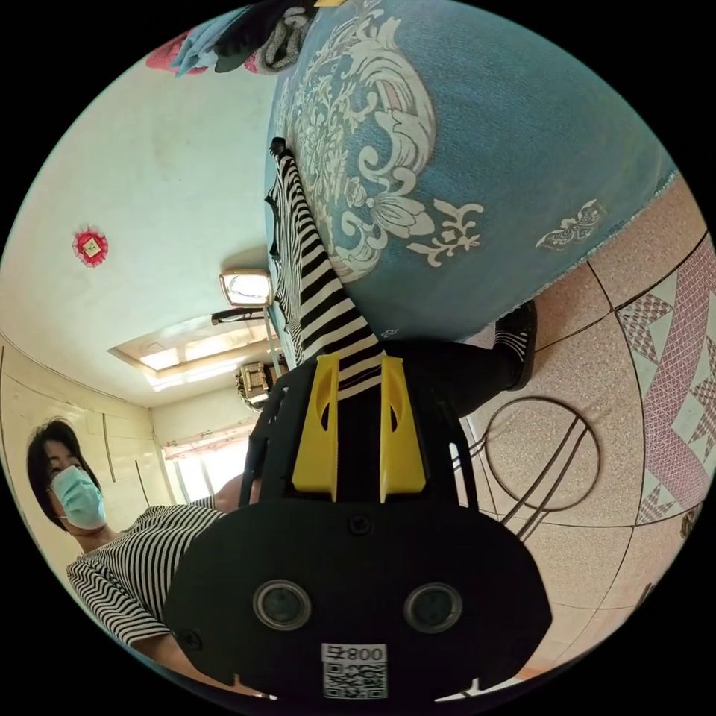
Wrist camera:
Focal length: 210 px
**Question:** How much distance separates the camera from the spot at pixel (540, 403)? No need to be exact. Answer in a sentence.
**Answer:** I'd say 0.4 m.

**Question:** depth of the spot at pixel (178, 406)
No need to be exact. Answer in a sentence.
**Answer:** I'd say 2.2 m.

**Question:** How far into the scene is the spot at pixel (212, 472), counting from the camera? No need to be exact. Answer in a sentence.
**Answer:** The camera is 2.2 m from the spot at pixel (212, 472).

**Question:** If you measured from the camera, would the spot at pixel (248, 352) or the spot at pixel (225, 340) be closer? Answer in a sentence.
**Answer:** Pretty sure it's the spot at pixel (225, 340).

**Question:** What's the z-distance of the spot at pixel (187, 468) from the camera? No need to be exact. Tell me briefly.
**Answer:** Around 2.1 m.

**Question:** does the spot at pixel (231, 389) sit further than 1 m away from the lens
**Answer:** yes

